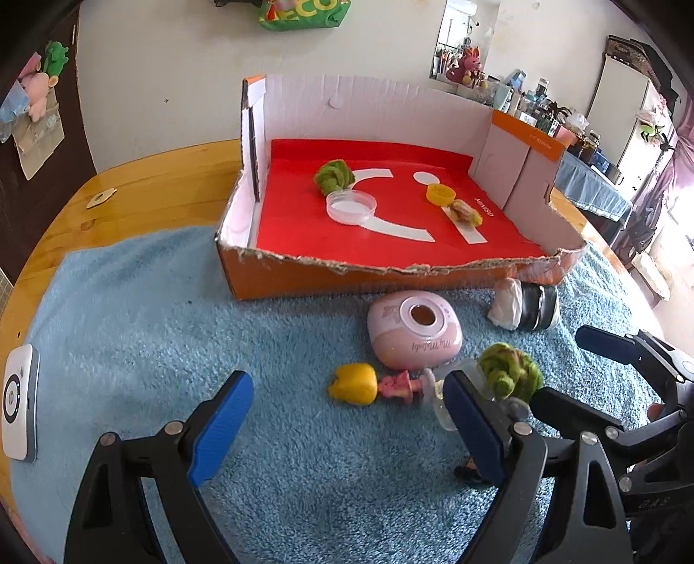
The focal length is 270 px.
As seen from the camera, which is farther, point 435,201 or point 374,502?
point 435,201

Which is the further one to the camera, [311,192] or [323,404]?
[311,192]

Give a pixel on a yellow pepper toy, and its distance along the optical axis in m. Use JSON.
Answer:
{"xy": [354, 384], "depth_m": 0.115}

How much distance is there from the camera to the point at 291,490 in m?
0.095

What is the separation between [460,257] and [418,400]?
11.8 centimetres

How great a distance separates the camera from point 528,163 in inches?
8.28

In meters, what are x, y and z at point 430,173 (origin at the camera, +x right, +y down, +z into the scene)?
(0.101, -0.156, 0.289)

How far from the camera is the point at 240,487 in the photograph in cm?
9.2

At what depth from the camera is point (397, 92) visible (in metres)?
0.225

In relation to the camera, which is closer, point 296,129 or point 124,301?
point 124,301

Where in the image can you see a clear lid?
(350, 208)

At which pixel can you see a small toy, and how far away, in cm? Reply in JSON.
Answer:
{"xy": [466, 213], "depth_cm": 21.1}

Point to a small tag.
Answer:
(101,198)

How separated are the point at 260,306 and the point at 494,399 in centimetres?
14.0

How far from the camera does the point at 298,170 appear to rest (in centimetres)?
25.7

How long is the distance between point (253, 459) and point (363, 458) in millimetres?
51

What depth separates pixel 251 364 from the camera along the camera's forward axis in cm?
13.0

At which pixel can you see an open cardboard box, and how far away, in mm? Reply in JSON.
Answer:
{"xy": [304, 278], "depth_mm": 132}

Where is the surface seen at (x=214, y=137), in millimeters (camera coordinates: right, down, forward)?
(-634, -772, 965)

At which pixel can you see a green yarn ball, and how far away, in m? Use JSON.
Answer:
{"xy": [334, 174], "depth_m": 0.216}

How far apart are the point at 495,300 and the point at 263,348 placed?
0.488 feet

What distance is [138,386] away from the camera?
110 mm

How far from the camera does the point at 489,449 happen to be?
65mm
